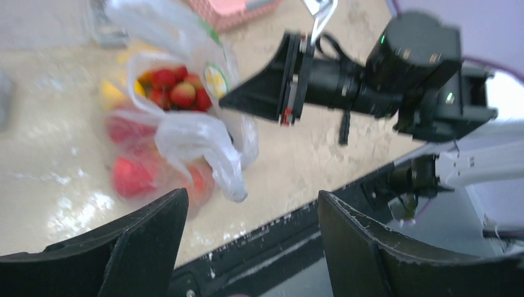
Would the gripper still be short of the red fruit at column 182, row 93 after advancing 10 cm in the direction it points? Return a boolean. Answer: True
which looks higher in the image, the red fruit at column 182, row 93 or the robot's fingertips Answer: The red fruit at column 182, row 93.
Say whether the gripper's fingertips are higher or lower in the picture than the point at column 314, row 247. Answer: Higher.
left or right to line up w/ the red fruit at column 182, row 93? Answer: Left.
